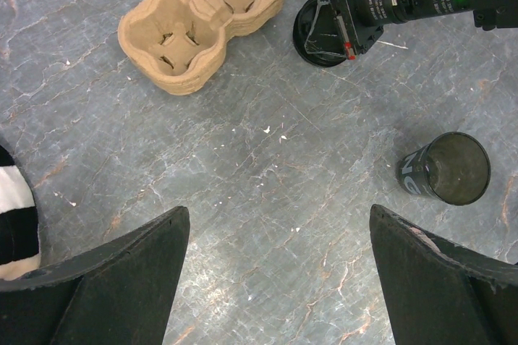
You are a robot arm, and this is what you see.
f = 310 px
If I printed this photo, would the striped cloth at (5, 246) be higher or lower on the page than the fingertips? lower
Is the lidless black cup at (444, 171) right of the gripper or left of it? right
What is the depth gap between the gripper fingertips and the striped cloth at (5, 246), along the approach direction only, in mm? 74
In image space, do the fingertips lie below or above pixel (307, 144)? below
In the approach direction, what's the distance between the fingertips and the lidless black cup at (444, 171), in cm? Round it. 20
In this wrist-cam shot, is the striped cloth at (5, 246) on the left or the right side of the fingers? left
